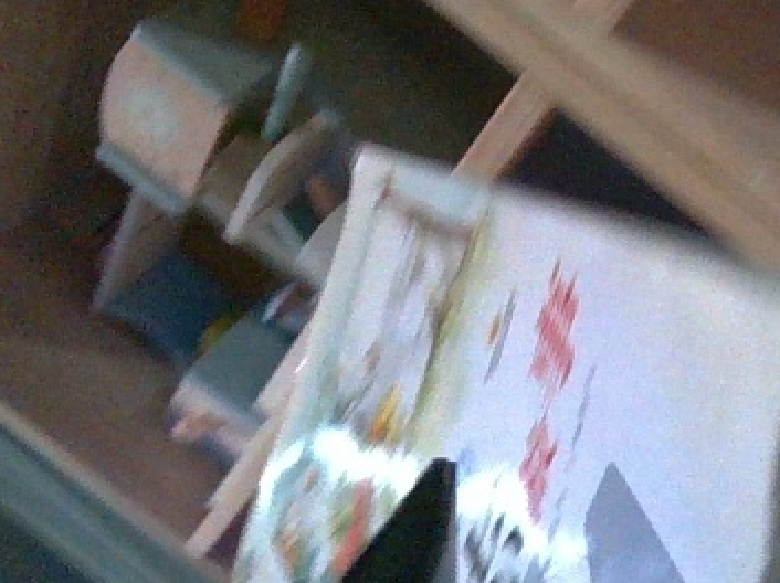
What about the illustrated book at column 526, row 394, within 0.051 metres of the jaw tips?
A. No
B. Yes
B
